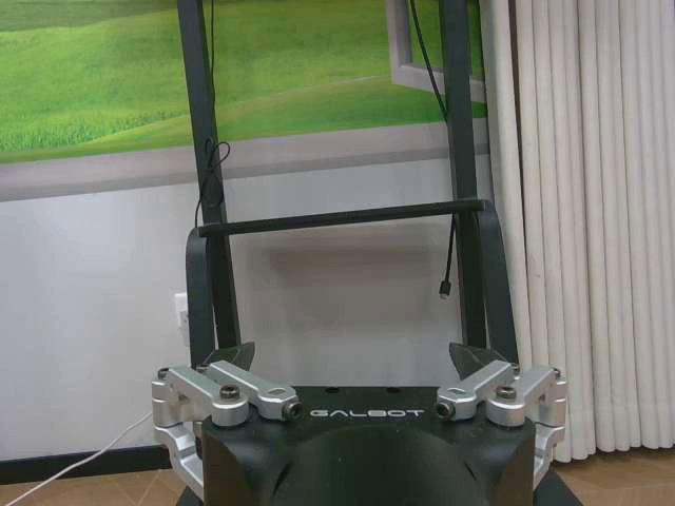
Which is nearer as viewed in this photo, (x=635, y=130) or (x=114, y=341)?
(x=635, y=130)

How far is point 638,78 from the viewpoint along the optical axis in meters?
0.808

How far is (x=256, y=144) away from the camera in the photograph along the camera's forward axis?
950 mm

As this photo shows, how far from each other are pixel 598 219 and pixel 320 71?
0.676 m

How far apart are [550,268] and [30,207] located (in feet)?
3.802

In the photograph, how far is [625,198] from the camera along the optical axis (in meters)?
0.830

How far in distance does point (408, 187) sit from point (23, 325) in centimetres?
97.1

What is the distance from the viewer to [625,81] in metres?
0.809

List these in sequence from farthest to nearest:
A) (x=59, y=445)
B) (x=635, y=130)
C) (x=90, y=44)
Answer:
(x=59, y=445) → (x=90, y=44) → (x=635, y=130)

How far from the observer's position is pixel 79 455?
1.008 m

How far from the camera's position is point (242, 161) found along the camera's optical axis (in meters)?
0.954

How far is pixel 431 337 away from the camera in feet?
3.305

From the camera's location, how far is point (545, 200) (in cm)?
82.9

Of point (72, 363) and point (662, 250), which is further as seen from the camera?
point (72, 363)

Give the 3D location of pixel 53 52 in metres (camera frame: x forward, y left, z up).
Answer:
(0.920, 0.625, 0.460)

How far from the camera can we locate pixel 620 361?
85.9 cm

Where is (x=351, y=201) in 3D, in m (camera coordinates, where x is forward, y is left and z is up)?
(0.968, -0.046, 0.128)

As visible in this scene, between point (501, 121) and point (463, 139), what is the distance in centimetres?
8.8

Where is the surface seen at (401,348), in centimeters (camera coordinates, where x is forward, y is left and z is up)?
(100.8, -16.9, -22.4)

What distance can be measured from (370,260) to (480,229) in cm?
32.1

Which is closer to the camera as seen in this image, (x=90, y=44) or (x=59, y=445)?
(x=90, y=44)

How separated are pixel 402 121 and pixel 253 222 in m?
0.478

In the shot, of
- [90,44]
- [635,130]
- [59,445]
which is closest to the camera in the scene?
[635,130]
